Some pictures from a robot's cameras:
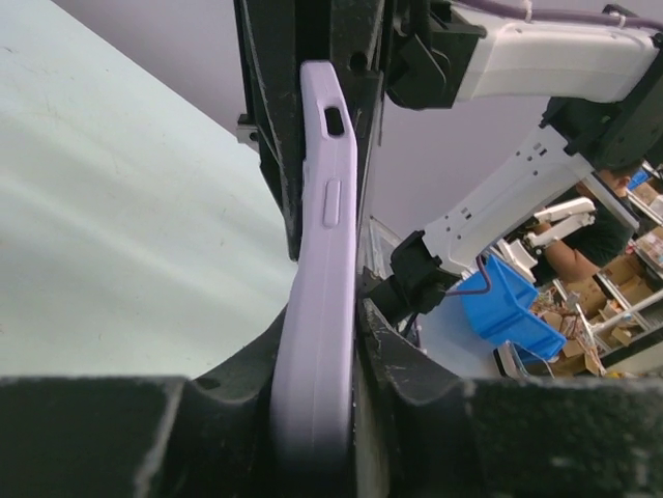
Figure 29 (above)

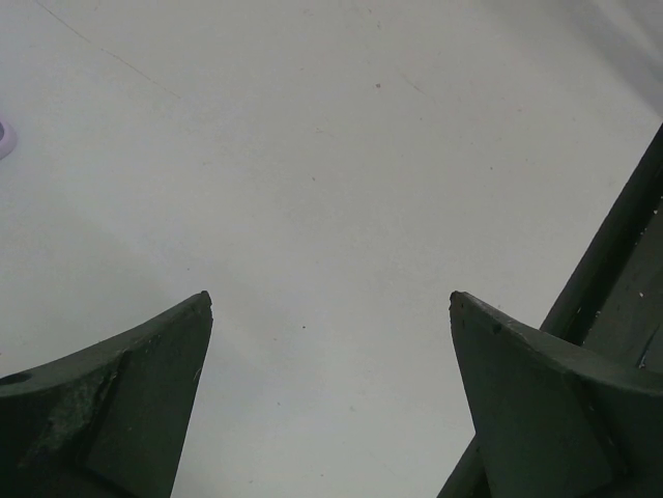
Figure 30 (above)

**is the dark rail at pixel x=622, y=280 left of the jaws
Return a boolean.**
false

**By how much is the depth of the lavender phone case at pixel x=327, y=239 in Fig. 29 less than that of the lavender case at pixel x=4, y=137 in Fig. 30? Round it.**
6 in

